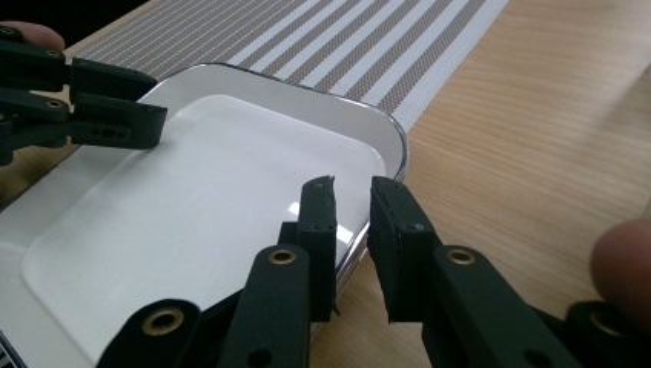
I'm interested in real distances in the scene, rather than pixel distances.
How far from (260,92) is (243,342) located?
16.1cm

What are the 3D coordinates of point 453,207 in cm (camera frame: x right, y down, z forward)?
(5.9, 1.0, 15.0)

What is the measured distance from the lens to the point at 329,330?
0.418ft

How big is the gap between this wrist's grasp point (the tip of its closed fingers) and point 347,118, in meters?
0.065

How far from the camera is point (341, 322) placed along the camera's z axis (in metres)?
0.128

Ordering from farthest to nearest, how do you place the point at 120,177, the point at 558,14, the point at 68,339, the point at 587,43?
the point at 558,14, the point at 587,43, the point at 120,177, the point at 68,339

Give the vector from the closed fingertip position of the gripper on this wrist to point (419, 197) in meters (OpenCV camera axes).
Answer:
(0.036, -0.003, 0.044)

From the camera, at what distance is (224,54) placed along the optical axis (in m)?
0.256

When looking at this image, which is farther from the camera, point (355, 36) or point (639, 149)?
point (355, 36)

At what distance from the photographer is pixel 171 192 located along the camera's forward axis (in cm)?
17.0

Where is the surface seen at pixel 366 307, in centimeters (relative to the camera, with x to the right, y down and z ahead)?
(1.7, 4.8, 13.0)

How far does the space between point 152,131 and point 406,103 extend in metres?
0.140

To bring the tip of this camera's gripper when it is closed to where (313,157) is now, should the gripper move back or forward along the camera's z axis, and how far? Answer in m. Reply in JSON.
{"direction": "forward", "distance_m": 0.057}

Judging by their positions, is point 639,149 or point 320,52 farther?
point 320,52

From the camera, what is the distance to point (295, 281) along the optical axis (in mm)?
61

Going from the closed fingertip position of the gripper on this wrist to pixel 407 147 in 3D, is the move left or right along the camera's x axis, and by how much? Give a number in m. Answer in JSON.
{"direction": "right", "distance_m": 0.021}

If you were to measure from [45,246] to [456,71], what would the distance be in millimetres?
244

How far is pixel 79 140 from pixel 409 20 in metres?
0.225

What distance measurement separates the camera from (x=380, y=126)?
14.5cm

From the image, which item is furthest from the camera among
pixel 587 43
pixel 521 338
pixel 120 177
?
pixel 587 43

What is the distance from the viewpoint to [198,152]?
0.598ft

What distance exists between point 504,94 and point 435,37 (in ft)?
0.231

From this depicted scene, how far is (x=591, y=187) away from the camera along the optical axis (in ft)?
0.480

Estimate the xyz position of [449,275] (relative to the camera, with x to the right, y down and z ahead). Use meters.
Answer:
(0.024, 0.018, 0.064)

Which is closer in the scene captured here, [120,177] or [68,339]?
[68,339]

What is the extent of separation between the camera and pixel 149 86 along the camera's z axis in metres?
0.191

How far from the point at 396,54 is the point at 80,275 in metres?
0.218
